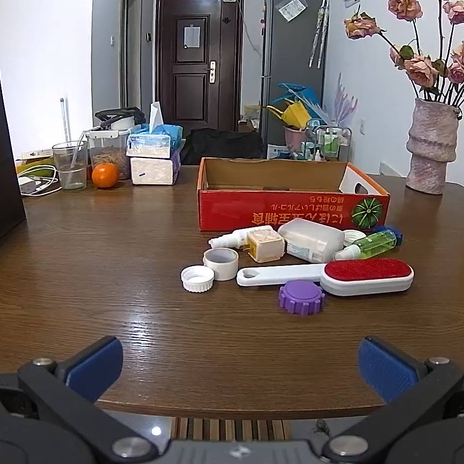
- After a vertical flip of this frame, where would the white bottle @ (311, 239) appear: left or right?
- right
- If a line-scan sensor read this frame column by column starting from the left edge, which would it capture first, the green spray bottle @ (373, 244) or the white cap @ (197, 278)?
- the white cap
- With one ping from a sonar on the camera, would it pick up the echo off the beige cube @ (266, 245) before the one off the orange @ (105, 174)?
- yes
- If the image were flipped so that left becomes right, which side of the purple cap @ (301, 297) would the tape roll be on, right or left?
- right
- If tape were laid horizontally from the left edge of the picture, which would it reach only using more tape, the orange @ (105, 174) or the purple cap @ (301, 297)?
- the purple cap
